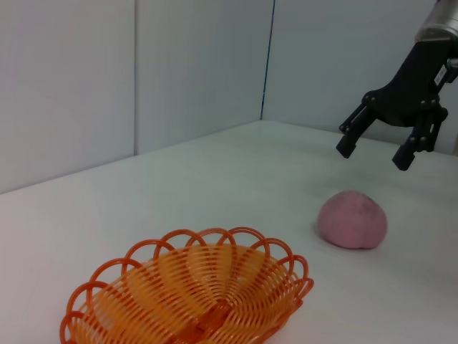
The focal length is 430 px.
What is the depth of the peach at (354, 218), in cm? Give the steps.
Real size ≈ 5.5 cm
Edge pixels: (340, 247), (366, 196)
Apparent size = √((366 − 340)² + (247 − 196)²) = 57 px
Distance from the camera = focal length × real size / apparent size = 430 × 5.5 / 57 = 41.5 cm
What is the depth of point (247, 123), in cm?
88.5
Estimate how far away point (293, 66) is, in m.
0.859
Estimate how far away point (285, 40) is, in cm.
85.2
